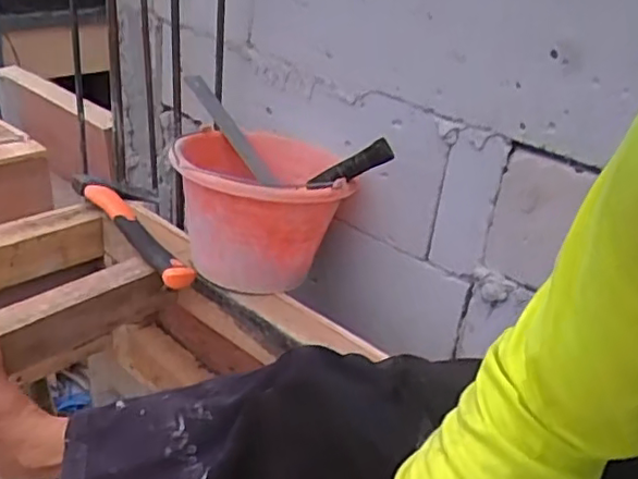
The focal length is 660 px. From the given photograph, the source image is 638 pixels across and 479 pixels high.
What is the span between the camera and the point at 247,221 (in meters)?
0.794

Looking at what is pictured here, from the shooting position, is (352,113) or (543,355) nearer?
(543,355)

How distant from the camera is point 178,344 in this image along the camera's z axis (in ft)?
3.629

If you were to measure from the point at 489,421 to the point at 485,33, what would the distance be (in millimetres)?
520

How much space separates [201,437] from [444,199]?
46.1 cm

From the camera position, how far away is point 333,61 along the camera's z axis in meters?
0.964

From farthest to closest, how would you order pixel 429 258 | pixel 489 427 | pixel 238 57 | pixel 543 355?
1. pixel 238 57
2. pixel 429 258
3. pixel 489 427
4. pixel 543 355

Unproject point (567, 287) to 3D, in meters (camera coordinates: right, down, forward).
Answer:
(0.129, 0.025, 0.342)

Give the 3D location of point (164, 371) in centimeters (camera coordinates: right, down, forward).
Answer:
(-25.1, 21.5, 107.2)

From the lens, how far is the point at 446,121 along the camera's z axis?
2.758 ft

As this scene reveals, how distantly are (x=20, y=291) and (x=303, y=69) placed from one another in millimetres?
549

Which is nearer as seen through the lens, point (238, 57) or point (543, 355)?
point (543, 355)

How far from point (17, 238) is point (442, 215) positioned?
609mm

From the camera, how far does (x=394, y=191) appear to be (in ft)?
3.009

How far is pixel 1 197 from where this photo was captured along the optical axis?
3.862 ft

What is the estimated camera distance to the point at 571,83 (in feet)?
2.338

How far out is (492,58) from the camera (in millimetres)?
768

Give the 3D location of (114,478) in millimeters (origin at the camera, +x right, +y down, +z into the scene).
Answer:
(-192, 225, 620)

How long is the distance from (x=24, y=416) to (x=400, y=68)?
24.17 inches

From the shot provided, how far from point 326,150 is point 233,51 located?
10.02 inches

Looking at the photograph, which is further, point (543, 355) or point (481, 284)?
point (481, 284)

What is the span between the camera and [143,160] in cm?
135.0

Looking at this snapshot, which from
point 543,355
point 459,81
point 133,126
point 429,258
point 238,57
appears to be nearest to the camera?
point 543,355
